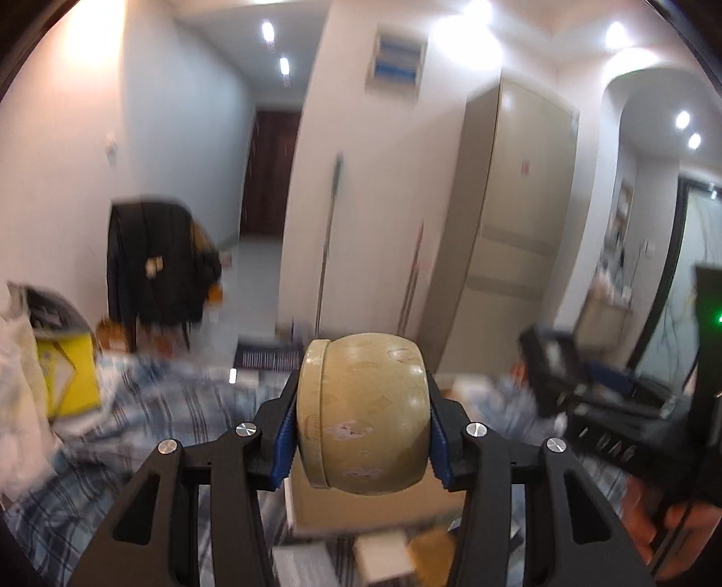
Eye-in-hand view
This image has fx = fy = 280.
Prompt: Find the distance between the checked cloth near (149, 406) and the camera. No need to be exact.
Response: About 25 centimeters.

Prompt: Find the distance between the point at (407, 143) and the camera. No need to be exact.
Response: About 140 centimeters.

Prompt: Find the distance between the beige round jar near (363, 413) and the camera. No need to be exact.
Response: About 8 centimeters.

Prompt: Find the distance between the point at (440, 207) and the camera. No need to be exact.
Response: About 156 centimeters.

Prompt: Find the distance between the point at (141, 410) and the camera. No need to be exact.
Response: About 24 centimeters.

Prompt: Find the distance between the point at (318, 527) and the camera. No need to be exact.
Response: About 17 centimeters.

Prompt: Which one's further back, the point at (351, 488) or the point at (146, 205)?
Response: The point at (146, 205).

